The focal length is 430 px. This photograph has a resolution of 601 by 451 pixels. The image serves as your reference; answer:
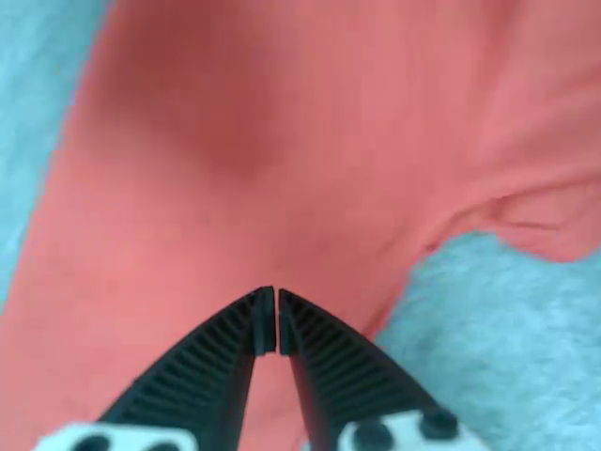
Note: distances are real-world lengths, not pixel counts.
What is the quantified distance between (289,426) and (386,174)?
0.419ft

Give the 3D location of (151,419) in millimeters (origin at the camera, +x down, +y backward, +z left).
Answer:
(37, -81, 27)

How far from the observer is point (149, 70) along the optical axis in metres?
0.144

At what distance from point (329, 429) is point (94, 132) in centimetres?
12.7

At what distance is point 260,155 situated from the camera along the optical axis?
152mm

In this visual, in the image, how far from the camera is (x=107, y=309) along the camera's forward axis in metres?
0.185

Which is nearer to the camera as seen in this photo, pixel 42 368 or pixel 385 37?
pixel 385 37

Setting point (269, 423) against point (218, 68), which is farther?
point (269, 423)

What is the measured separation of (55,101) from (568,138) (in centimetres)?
17.5

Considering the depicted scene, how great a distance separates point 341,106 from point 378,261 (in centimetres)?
6.5

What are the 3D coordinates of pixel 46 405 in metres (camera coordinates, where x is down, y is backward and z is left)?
(0.093, -0.216, 0.124)

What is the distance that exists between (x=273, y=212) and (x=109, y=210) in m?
0.063

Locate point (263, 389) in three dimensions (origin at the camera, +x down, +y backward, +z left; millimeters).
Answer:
(75, -192, 13)

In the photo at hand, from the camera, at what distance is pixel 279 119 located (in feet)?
0.479

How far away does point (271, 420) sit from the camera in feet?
0.654

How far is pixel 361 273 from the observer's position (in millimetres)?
176

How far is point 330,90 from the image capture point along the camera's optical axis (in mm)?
141

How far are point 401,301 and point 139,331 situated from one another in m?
0.116

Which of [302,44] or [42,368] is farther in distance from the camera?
[42,368]

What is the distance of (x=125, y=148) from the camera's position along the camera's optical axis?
0.507 feet

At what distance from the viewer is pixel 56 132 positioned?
0.504ft
